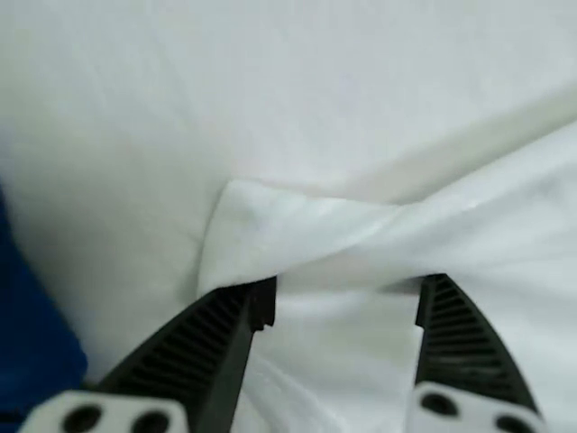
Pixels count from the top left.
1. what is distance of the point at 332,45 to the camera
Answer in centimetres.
9.9 centimetres
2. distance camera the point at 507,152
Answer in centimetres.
11.3 centimetres
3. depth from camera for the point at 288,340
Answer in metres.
0.137 metres
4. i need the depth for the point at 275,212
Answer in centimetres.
11.6 centimetres
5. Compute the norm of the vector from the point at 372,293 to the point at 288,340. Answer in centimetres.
3.2 centimetres
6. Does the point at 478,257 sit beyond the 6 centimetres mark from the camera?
yep
